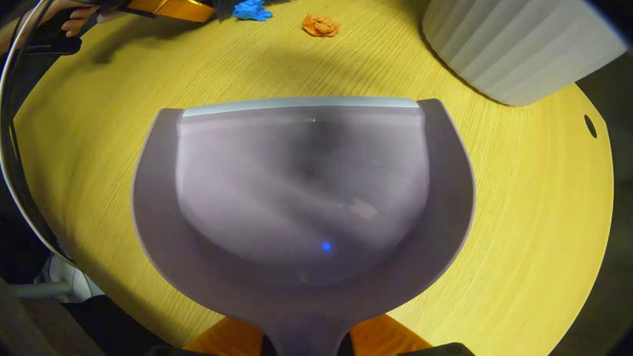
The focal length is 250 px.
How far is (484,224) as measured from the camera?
0.177 metres

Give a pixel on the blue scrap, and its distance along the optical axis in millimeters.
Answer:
(252,8), 222 millimeters

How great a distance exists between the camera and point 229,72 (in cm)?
21.5

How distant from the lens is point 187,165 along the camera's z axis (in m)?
0.163

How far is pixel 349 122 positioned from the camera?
0.555ft

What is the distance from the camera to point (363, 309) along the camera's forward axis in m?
0.107

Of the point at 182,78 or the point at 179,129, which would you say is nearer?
the point at 179,129

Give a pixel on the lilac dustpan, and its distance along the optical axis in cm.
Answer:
(301, 199), 16.1 cm

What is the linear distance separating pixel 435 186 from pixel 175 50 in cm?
31.8

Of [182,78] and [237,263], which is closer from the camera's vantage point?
[237,263]

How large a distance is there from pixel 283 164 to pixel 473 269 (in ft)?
0.607

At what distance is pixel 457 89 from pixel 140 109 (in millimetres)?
334

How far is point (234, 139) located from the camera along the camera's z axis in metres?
0.167

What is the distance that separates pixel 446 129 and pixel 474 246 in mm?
115

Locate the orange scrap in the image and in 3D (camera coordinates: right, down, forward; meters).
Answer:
(320, 25), at (0.007, -0.184, 0.215)

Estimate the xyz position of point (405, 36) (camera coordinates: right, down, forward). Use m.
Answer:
(0.111, -0.196, 0.241)

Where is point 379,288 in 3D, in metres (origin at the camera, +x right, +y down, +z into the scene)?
(0.036, 0.069, 0.121)

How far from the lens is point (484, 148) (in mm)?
198

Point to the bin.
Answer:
(517, 38)

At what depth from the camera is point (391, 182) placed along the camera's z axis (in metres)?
0.163

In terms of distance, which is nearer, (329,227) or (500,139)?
(329,227)
